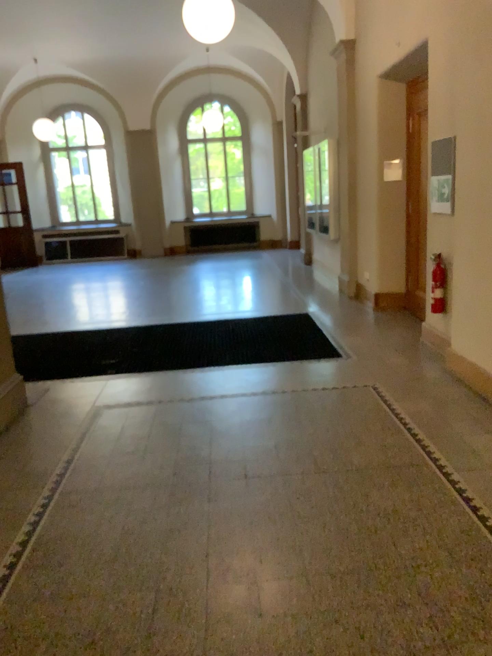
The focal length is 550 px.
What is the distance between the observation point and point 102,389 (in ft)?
14.7

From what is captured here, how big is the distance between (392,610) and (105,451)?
6.53 ft

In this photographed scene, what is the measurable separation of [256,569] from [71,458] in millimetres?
1536

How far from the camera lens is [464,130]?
3.77 m

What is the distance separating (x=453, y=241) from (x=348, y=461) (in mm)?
1998

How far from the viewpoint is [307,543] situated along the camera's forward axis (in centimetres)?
239

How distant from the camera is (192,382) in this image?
4.54m

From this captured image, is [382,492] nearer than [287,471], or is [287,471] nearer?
[382,492]

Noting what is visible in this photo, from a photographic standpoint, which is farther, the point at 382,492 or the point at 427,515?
the point at 382,492

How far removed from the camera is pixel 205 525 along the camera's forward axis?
2566 mm

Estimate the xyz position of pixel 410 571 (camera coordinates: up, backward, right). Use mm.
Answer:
(-989, -2178, 652)

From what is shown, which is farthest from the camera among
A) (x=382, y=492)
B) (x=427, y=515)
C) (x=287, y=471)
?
(x=287, y=471)

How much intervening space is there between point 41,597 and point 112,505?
26.0 inches

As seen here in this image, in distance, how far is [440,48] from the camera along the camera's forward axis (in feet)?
12.8

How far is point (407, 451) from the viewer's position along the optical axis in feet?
10.3

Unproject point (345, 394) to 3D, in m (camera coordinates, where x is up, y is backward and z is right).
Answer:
(-0.54, -4.04, 0.74)

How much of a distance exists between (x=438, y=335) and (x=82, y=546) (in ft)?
10.7

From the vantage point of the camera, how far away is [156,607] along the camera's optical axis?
6.81 feet

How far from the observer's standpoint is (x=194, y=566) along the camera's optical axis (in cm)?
229

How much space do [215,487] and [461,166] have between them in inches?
108

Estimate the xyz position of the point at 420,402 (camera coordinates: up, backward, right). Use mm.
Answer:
(-564, -3818, 1213)

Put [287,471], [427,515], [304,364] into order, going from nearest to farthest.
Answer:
[427,515], [287,471], [304,364]

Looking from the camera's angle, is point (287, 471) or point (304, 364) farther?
point (304, 364)
